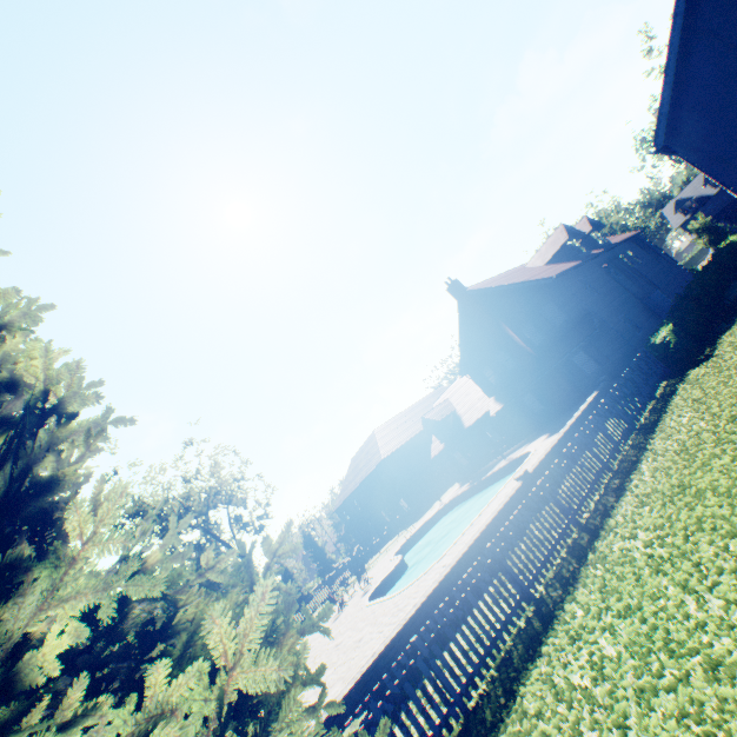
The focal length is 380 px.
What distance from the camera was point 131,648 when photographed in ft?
7.72

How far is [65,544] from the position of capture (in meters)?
2.95

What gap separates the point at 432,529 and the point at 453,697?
83.0 feet

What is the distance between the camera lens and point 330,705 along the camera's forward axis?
138 inches

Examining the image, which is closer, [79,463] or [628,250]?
[79,463]

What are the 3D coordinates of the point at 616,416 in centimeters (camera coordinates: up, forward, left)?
(-152, 1202, -792)

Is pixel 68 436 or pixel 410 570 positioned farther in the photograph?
pixel 410 570

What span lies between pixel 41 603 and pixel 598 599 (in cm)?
713

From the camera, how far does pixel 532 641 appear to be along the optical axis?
630 centimetres

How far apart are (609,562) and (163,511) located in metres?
40.9

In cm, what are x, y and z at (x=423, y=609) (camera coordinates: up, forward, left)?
(-612, 955, -140)

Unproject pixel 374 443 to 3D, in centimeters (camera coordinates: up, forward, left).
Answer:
(-983, 4950, -92)

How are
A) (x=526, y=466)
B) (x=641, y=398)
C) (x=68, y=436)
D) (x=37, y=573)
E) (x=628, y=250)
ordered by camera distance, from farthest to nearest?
1. (x=628, y=250)
2. (x=526, y=466)
3. (x=641, y=398)
4. (x=68, y=436)
5. (x=37, y=573)

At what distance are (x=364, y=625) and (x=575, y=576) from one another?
11445 mm

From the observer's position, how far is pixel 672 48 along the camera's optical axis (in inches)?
548

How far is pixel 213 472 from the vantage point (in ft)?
128

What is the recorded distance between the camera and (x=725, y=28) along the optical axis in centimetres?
1324

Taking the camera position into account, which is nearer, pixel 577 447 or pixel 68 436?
pixel 68 436

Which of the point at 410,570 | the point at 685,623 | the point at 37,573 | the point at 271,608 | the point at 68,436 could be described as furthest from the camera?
the point at 410,570

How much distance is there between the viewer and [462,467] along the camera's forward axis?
35.4m

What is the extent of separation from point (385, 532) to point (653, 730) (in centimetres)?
3454

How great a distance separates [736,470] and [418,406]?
164 feet

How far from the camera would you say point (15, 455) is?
2697mm
